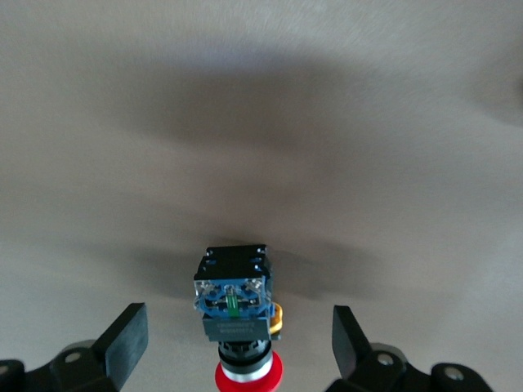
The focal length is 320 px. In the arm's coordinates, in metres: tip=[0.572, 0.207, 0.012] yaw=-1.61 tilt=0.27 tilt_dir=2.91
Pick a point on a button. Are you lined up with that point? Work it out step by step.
Button: at (237, 306)
Where the gripper would land: (242, 312)
Gap right in the picture ≈ -0.002 m
Gap up in the picture ≈ 0.014 m
Picture right, in the arm's axes = (cos(yaw), sin(yaw)) = (cos(-1.61), sin(-1.61)) = (-0.039, -0.999)
Picture up, in the arm's axes = (-sin(yaw), cos(yaw)) = (0.999, -0.039)
Move = gap right * picture right + gap up * picture up = -0.002 * (-0.039, -0.999) + 0.014 * (0.999, -0.039) = (0.014, 0.001) m
New position = tip + move = (0.572, 0.207) + (0.014, 0.001) = (0.586, 0.208) m
Length of the move = sqrt(0.014^2 + 0.001^2) = 0.014 m
Lined up (within 0.02 m)? 0.014 < 0.02, so yes
